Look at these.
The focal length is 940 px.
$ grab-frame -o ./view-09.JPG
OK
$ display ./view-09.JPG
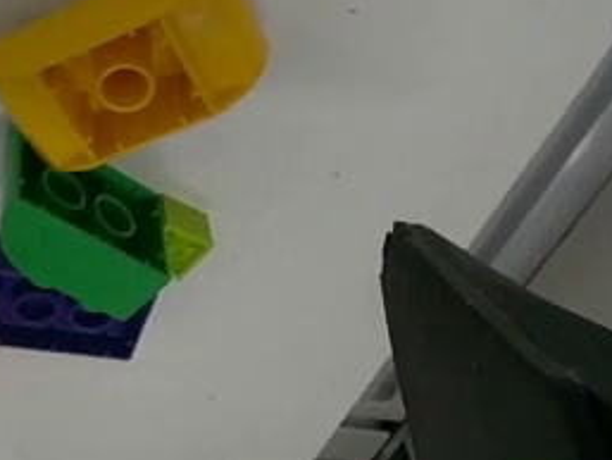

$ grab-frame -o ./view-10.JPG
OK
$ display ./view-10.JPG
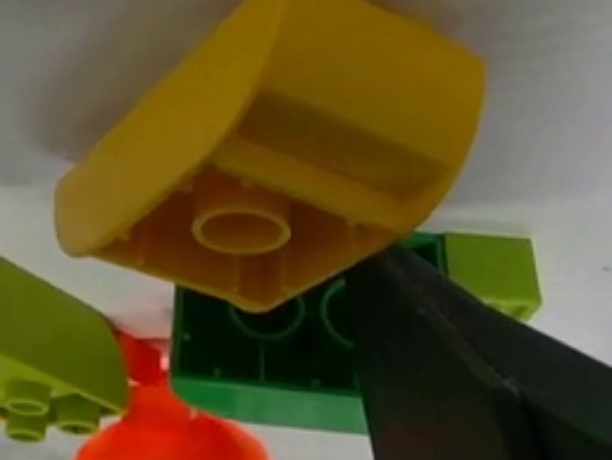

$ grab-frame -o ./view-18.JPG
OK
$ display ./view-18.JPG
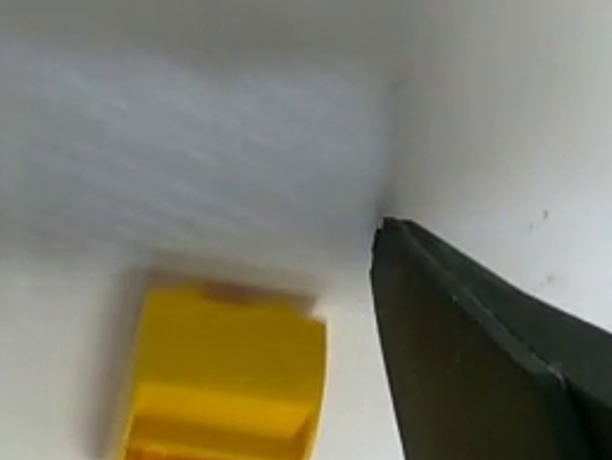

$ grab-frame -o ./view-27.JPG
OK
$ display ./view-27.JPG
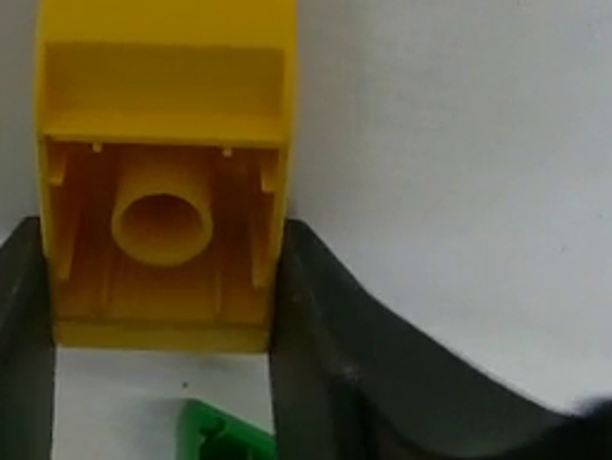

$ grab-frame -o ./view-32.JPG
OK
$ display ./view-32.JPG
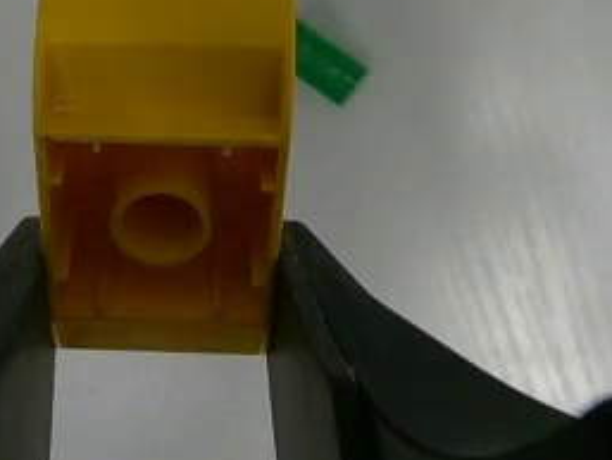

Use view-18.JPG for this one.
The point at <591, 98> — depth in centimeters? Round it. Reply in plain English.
It's roughly 14cm from the lens.
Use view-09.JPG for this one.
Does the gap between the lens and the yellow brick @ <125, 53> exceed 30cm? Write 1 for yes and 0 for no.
0
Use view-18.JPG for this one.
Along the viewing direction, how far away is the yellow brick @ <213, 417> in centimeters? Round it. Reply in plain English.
Close to 16cm.
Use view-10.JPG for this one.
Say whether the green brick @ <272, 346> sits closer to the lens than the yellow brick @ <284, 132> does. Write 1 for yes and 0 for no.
0
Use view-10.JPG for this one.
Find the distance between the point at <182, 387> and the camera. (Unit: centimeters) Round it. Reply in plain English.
16cm or so.
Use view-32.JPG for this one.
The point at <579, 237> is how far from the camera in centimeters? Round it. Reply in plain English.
Roughly 32cm.
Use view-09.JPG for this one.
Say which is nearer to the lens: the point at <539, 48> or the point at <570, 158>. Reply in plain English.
The point at <539, 48> sits closer.
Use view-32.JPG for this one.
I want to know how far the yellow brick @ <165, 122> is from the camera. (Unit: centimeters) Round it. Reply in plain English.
Close to 11cm.
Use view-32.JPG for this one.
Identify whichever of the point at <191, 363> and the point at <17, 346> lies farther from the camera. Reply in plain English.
I think the point at <191, 363>.
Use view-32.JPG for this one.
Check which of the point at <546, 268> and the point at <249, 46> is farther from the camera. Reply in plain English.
Probably the point at <546, 268>.
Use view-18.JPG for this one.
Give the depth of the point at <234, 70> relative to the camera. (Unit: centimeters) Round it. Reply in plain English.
Maybe 13cm.
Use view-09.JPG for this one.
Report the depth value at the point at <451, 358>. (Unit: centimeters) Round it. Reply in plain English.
It's roughly 12cm from the lens.
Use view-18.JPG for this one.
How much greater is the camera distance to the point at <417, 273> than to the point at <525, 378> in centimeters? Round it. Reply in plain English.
The point at <417, 273> sits 4cm further back.
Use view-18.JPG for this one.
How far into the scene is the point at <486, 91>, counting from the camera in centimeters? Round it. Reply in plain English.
14cm.
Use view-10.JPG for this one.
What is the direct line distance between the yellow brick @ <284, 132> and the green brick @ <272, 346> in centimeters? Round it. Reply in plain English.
They're about 6cm apart.
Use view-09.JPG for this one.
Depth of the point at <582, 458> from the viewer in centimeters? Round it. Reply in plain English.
Roughly 8cm.
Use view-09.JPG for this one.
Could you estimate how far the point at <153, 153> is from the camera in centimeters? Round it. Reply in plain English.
Estimated at 25cm.
